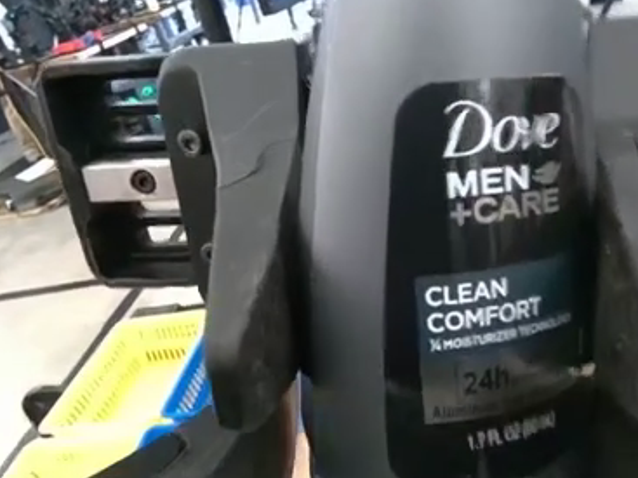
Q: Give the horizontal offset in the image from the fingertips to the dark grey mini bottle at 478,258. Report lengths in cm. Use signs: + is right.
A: 0.4
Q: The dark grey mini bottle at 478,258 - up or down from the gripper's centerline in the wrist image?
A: up
